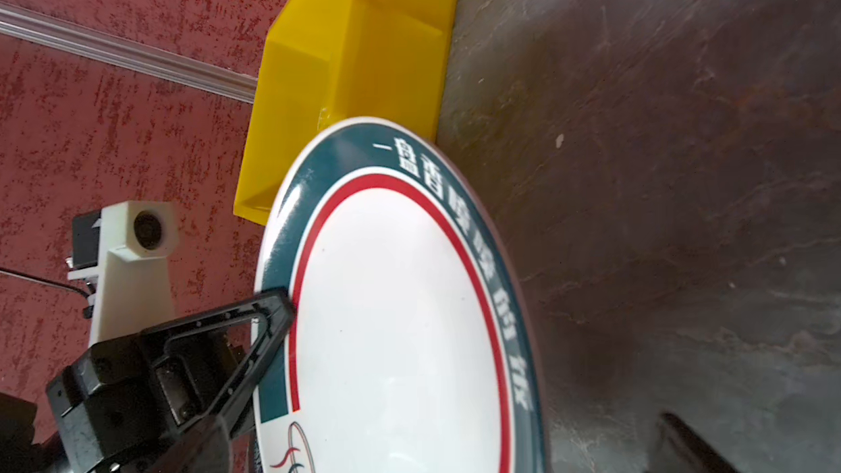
<question>is it lined up with the yellow plastic bin at pixel [358, 38] within 2 centimetres or not
Answer in JSON.</question>
<answer>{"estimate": false}</answer>
<question>What is the depth value of the yellow plastic bin at pixel [358, 38], in centimeters? Answer in JSON.</question>
<answer>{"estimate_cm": 31.9}</answer>
